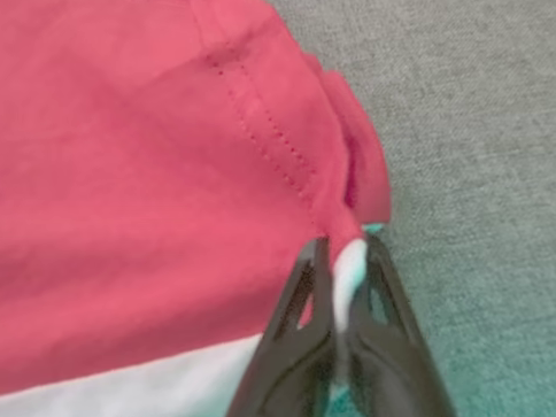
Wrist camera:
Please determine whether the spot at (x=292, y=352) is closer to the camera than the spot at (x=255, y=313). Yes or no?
yes
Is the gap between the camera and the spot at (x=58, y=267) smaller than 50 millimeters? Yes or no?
no
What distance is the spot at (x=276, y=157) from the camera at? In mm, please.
about 123 millimeters
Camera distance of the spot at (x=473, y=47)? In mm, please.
about 148 millimeters
